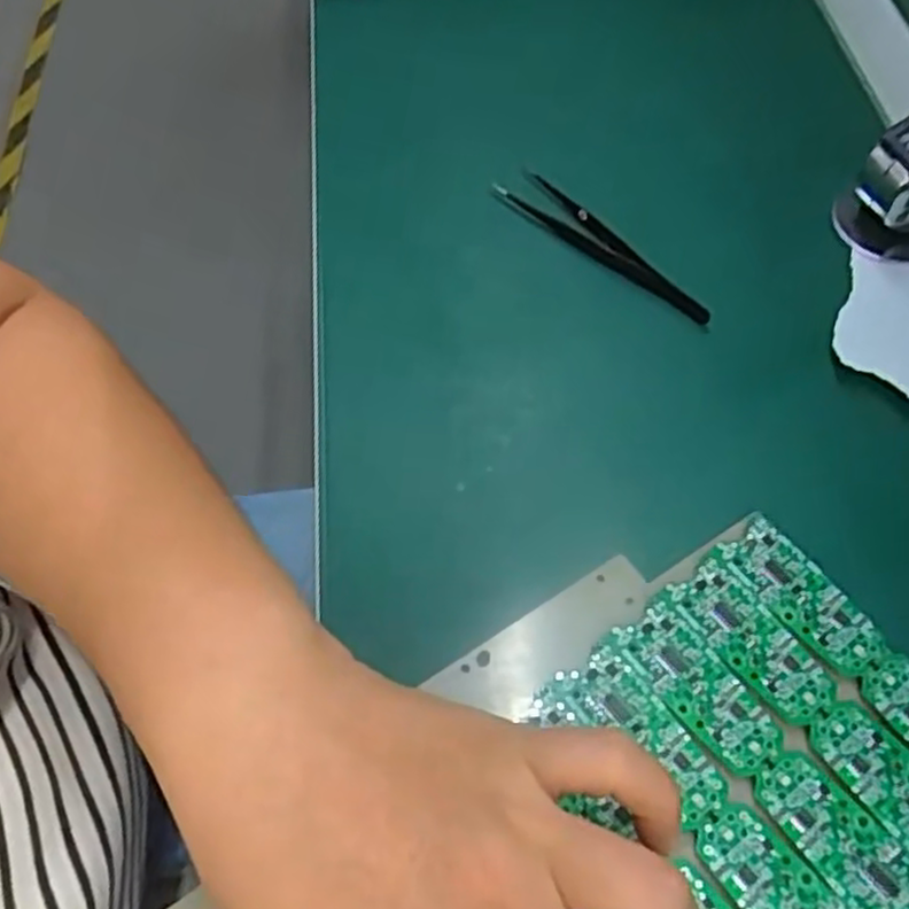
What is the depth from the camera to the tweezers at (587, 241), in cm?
38.9
